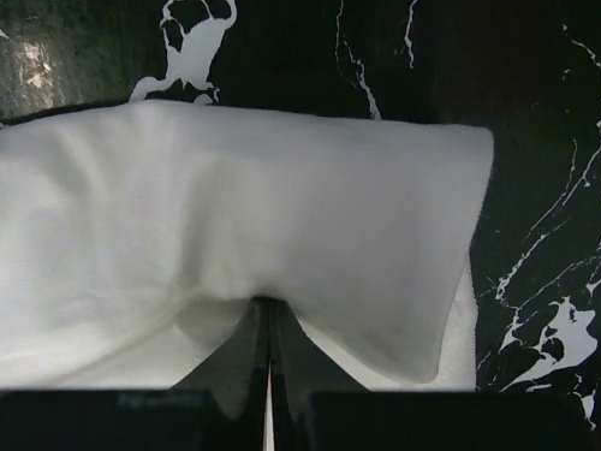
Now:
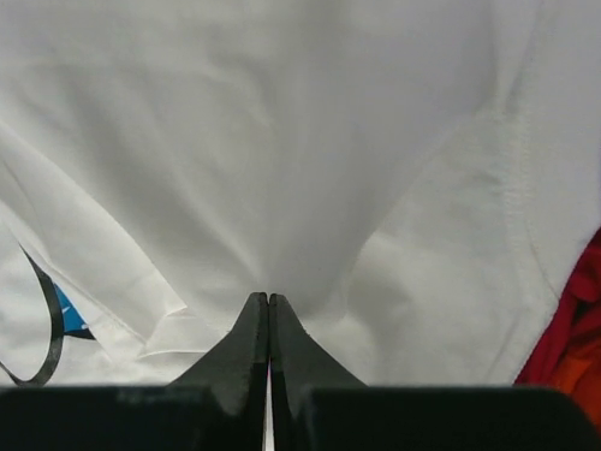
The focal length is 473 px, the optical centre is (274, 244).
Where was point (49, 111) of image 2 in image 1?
hidden
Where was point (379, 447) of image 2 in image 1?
on the gripper
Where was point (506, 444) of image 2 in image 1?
on the gripper
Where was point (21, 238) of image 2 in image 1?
out of view
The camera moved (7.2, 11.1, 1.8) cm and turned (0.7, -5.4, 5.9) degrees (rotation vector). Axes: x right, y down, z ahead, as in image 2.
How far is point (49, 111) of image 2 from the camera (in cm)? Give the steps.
In image 1: hidden, so can't triangulate
Depth ≈ 15.6 cm
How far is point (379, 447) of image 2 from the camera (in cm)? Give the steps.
In image 1: it moves with the camera, so can't triangulate
Depth ≈ 3.2 cm
